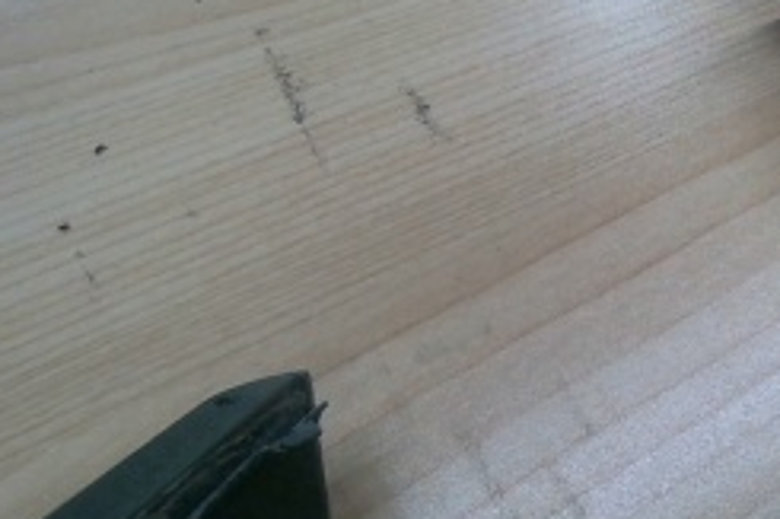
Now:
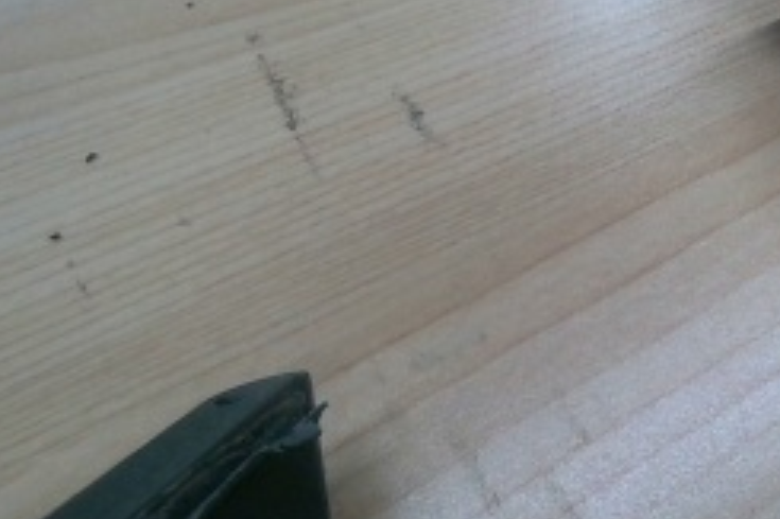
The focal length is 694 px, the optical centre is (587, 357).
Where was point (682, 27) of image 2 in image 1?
[688, 22]
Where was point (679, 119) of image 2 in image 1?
[684, 114]
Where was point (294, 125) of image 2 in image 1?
[301, 118]
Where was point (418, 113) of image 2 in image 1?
[424, 106]
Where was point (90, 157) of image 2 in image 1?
[99, 149]
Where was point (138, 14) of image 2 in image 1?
[147, 7]
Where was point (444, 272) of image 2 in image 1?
[449, 264]
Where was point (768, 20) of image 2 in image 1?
[774, 17]
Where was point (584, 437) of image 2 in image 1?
[587, 429]
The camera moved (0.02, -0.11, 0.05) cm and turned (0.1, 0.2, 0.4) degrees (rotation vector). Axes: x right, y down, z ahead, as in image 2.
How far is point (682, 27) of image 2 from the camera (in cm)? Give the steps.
Match in image 1: (688, 22)
Lens distortion: small
Without the rotation = (688, 22) rotated by (-0.1, -0.2, -0.4) degrees = (683, 23)
Shift in y = 23 - 27 = -4 px, too small to triangulate
Depth by eye: about 14.1 cm
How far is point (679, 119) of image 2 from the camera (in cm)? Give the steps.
Match in image 1: (684, 114)
Lens distortion: small
Without the rotation = (684, 114) rotated by (-0.1, -0.2, -0.4) degrees = (680, 115)
Shift in y = 115 - 119 = -4 px, too small to triangulate
Depth by eye: about 13.0 cm
